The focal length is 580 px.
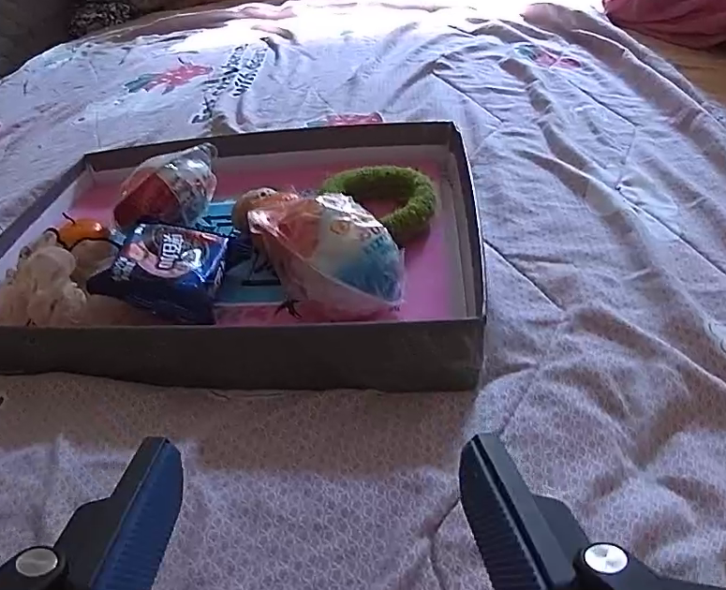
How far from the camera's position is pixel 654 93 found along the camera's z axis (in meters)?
0.484

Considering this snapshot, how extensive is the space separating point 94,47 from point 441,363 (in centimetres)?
97.2

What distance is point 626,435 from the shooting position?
20.7 cm

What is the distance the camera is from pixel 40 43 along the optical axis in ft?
3.605

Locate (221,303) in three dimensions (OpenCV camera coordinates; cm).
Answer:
(-7.4, 0.5, 29.6)

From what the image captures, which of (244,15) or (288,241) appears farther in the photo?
(244,15)

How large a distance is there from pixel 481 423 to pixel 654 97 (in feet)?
1.392

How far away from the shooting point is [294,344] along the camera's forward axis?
23.5 cm

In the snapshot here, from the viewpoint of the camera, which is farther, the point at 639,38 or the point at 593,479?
the point at 639,38

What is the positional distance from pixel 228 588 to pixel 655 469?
16.1 cm

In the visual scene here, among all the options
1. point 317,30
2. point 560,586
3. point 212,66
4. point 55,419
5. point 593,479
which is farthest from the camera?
point 317,30

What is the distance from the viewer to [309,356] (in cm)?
23.8

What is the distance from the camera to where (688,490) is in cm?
18.0

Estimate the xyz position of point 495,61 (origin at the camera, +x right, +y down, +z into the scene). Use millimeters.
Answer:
(149, -258, 591)

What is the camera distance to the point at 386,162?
413 mm

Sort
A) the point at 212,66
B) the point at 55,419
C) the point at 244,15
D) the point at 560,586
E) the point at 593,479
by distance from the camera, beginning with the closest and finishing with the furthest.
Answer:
1. the point at 560,586
2. the point at 593,479
3. the point at 55,419
4. the point at 212,66
5. the point at 244,15

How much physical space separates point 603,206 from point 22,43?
1258 millimetres

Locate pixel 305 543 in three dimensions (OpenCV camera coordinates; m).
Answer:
(-0.019, 0.085, 0.183)

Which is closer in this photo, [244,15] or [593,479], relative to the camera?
[593,479]

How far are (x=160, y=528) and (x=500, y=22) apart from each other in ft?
2.442

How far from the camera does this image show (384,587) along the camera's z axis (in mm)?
168

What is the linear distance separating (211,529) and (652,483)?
0.532 feet

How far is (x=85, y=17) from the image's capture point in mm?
1184
